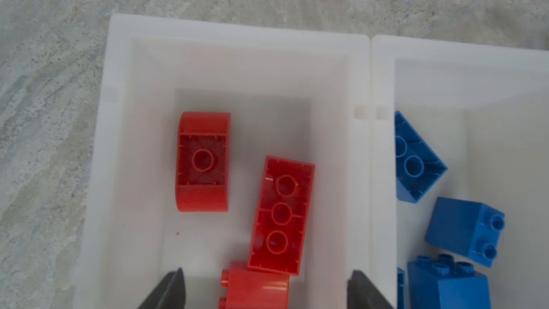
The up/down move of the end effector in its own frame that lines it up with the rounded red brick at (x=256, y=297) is 7.6 cm down.
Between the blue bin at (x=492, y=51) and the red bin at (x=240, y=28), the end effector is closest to the red bin.
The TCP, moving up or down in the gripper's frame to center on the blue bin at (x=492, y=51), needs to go 6.0 cm up.
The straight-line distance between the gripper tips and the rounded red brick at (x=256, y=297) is 8.9 cm.
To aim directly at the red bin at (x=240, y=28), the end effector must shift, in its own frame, up.
